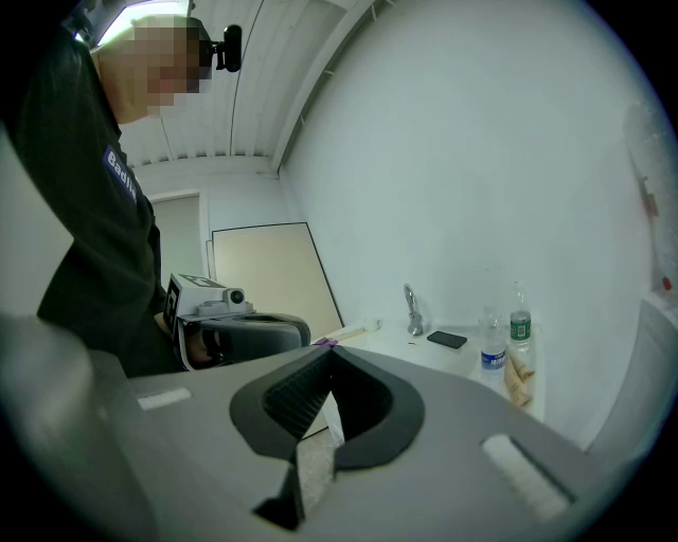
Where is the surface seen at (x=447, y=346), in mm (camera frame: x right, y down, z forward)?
(420, 304, 502)

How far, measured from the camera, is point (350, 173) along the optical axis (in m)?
0.95

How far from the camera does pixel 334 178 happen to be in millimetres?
1081

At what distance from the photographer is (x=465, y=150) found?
42.1 centimetres

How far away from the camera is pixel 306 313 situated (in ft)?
4.07

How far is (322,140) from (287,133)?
59.0 centimetres

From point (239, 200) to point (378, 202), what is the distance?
155.1 cm

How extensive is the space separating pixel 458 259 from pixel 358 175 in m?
0.72

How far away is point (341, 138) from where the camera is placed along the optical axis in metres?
0.94

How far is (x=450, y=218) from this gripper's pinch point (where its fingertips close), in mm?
676

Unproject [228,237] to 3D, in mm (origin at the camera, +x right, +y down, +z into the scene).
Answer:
(-903, -243, 1165)

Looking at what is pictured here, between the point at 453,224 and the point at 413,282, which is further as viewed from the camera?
the point at 413,282

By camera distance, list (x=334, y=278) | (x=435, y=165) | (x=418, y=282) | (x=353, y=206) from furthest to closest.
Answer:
1. (x=334, y=278)
2. (x=353, y=206)
3. (x=418, y=282)
4. (x=435, y=165)

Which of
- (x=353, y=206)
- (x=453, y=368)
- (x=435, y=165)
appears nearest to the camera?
(x=453, y=368)

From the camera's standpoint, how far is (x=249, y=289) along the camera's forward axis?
1114 millimetres

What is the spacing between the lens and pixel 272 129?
4.533 feet

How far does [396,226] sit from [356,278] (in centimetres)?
46.4

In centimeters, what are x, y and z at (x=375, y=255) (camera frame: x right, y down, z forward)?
(22.1, -6.6, 90.8)

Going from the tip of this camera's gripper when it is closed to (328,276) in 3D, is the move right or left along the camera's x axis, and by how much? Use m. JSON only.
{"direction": "left", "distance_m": 0.066}

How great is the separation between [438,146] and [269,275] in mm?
1319

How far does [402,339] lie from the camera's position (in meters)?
0.71

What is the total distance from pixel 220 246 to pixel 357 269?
1084 mm

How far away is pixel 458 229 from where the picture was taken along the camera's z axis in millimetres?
525

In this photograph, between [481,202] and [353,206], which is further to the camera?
[353,206]

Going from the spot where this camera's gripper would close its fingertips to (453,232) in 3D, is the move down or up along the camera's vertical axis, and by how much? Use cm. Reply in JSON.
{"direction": "up", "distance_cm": 19.0}

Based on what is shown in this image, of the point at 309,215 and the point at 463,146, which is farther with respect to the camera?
the point at 309,215

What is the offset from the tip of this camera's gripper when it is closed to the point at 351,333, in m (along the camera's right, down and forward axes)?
(0.092, 0.363, 0.838)
